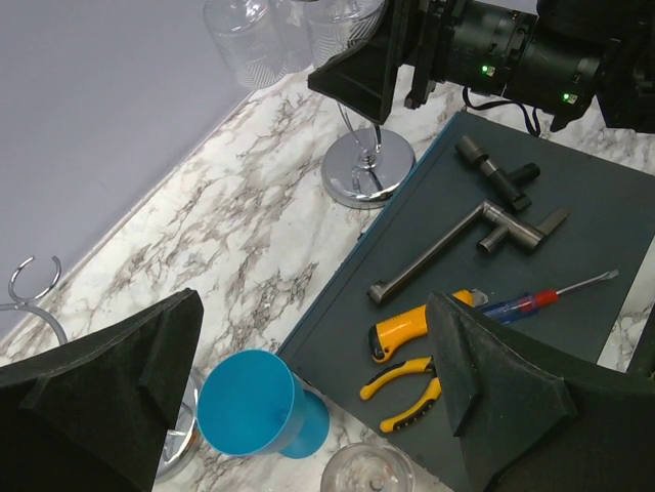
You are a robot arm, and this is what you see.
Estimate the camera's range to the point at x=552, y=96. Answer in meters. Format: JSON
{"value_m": 0.277}
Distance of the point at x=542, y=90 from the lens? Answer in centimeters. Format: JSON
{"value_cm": 27.7}
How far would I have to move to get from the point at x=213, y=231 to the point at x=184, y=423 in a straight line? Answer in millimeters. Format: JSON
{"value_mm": 281}
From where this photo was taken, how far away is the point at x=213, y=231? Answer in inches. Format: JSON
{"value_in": 24.6}
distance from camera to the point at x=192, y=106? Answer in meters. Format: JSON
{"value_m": 0.696}
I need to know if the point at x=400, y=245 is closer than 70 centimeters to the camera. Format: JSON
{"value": true}
